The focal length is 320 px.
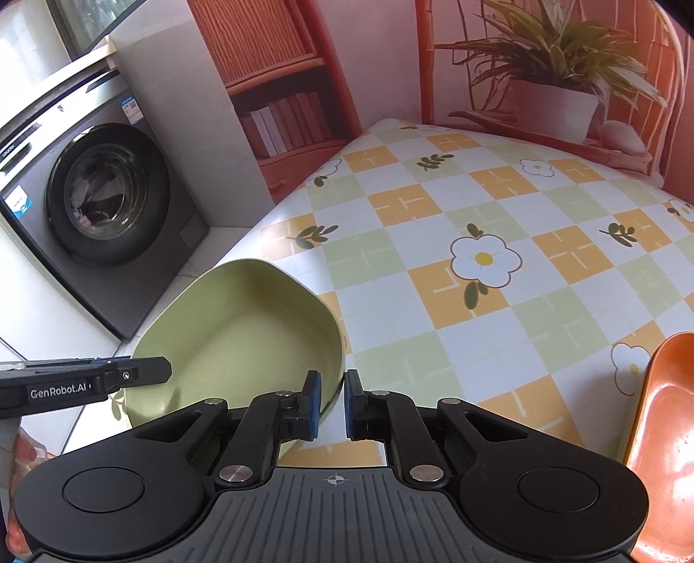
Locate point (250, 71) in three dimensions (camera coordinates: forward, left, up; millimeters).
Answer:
(432, 138, 391)

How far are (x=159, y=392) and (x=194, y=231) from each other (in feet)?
4.020

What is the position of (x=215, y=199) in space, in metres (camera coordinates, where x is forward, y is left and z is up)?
(1.204, 0.473, 0.415)

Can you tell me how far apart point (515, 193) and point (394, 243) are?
140mm

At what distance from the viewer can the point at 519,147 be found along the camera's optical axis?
0.323 m

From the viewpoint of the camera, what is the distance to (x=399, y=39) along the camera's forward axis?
33.7 cm

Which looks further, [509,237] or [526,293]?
[509,237]

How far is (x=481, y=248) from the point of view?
0.770 feet

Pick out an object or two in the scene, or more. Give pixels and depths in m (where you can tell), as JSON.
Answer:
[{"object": "orange bowl", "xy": [664, 433]}, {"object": "washing machine", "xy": [99, 199], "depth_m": 0.931}]

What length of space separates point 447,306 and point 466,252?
0.056m

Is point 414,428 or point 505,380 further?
point 505,380

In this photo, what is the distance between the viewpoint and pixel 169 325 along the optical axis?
0.616 feet

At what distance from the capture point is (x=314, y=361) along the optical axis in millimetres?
164

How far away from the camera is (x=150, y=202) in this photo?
1.001 m

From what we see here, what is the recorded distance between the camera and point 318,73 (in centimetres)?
42.9

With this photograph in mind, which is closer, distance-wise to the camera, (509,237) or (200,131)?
(509,237)

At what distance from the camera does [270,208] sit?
1139 millimetres

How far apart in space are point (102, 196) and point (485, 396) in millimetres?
1302
